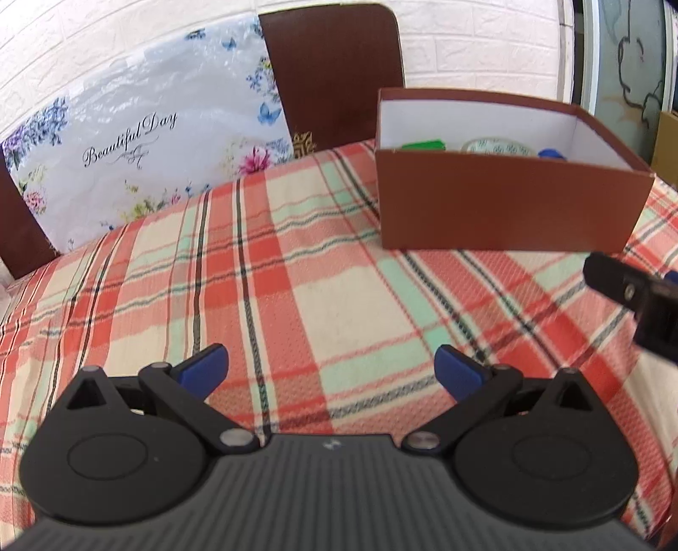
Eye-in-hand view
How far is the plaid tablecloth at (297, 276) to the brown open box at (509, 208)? 19.0 centimeters.
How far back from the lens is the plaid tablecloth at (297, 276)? 27.6 centimeters.
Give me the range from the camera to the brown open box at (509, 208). 22.4 centimeters.
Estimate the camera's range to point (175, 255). 32.7 centimeters.
